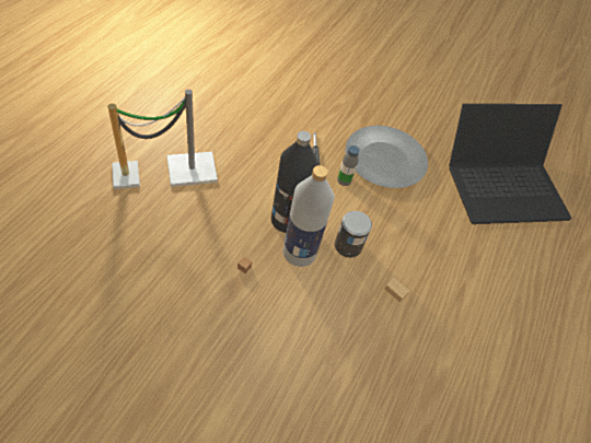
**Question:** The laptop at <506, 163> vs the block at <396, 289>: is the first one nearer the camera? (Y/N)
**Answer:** N

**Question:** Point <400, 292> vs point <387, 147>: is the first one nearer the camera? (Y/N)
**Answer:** Y

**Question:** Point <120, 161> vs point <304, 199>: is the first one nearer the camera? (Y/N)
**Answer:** N

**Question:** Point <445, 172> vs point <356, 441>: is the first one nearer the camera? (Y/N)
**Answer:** N

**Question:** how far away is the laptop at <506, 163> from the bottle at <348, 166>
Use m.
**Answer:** about 0.53 m

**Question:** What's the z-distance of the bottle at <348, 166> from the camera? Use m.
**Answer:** about 1.40 m

